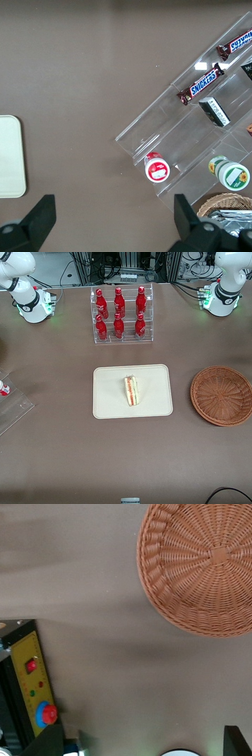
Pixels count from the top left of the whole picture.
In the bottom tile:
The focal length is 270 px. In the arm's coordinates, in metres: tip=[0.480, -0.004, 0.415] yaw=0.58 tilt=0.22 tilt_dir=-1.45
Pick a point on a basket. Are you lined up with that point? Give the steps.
Basket: at (224, 551)
Going straight down, the gripper lands at: (177, 596)
Gap right in the picture: about 0.086 m
Gap up in the picture: about 0.085 m
Picture right, in the arm's axes = (cos(yaw), sin(yaw)) = (cos(0.58), sin(0.58)) = (0.836, 0.548)
Picture up, in the arm's axes = (-sin(yaw), cos(yaw)) = (-0.548, 0.836)
Move = gap right * picture right + gap up * picture up = 0.086 * (0.836, 0.548) + 0.085 * (-0.548, 0.836) = (0.025, 0.118) m
Target = tip + move = (0.480, -0.004) + (0.025, 0.118) = (0.505, 0.114) m
Distance to move = sqrt(0.025^2 + 0.118^2) = 0.121 m
Lined up (within 0.02 m)? 0.121 >= 0.02, so no
